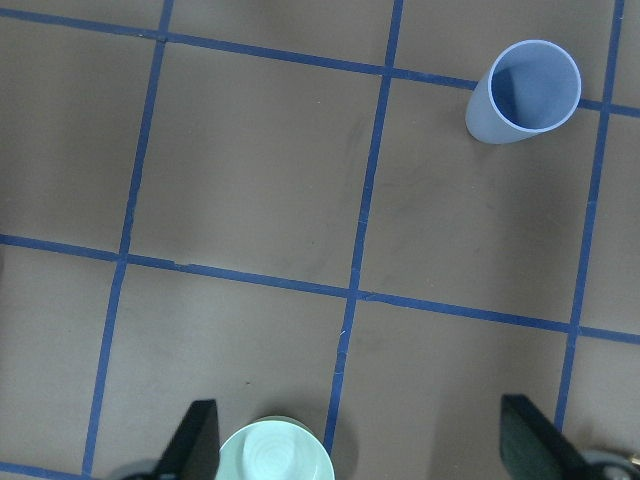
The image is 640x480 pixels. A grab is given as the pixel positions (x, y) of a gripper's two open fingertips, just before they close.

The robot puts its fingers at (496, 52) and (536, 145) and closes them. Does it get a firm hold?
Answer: Yes

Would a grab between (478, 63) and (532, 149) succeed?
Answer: Yes

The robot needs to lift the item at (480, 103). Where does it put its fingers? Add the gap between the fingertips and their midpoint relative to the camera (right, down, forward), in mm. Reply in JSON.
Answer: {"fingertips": [[491, 55], [551, 137]], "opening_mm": 90, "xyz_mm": [177, -129, 410]}

